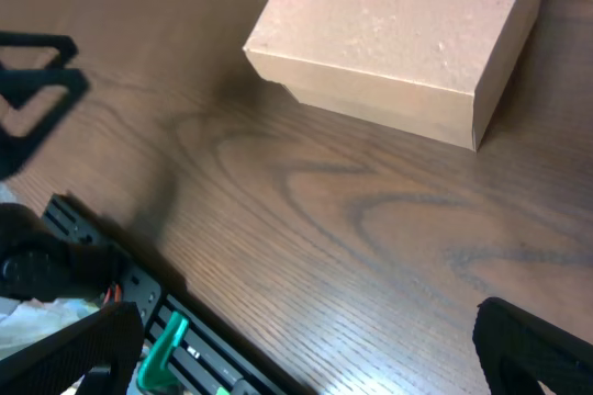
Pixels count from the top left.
1. Could you tell me the side and height adjustment to line the gripper up with the box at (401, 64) in cm?
6.3 centimeters to the right, 5.3 centimeters up.
2. Would the box remain out ahead of the end effector after it moves 7 centimeters forward? (yes/no)
Yes.
